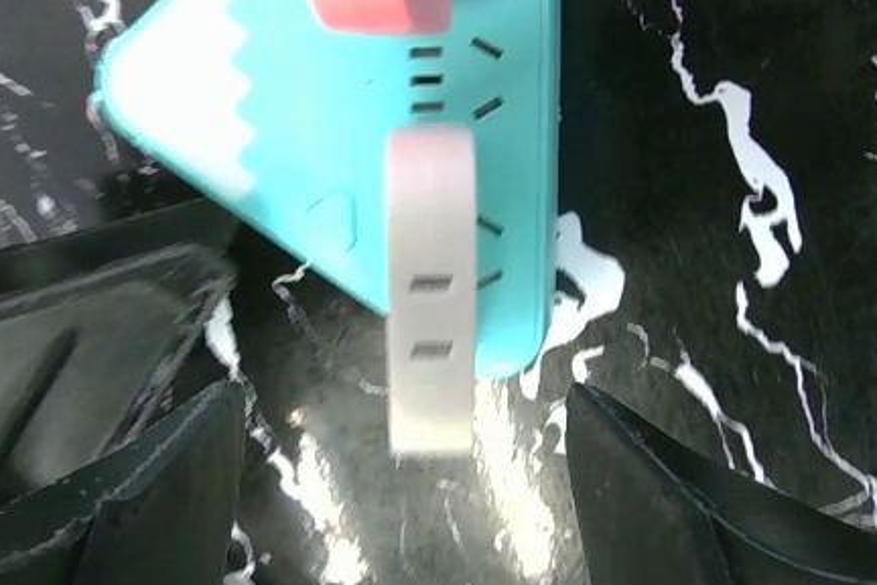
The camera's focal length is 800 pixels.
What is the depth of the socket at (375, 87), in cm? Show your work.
True span ≈ 11.8 cm
Edge pixels: (100, 84), (557, 90)
Span in the image = √((557 - 100)² + (90 - 84)²) = 457 px
Depth = focal length × true span / span in the image = 800 × 11.8 / 457 = 20.7 cm
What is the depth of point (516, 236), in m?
0.194
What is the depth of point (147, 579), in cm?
9.5
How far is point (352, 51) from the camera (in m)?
0.193
